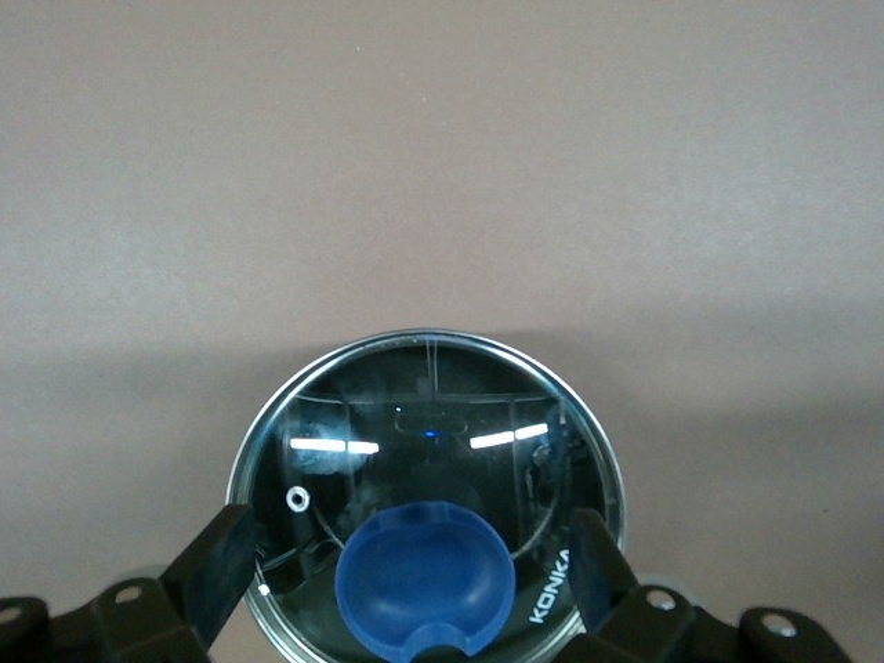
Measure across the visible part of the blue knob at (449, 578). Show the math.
True span ≈ 6.1 cm
Edge pixels: (334, 589), (514, 573)
Apparent span = √((514 - 334)² + (589 - 573)²) = 181 px
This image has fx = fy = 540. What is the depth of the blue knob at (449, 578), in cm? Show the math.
Depth = focal length × true span / apparent span = 540 × 6.1 / 181 = 18.2 cm
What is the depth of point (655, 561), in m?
0.32
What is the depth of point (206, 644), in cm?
12.8
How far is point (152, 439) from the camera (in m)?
0.32
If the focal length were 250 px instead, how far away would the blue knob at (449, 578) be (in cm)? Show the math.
Depth = focal length × true span / apparent span = 250 × 6.1 / 181 = 8.4 cm
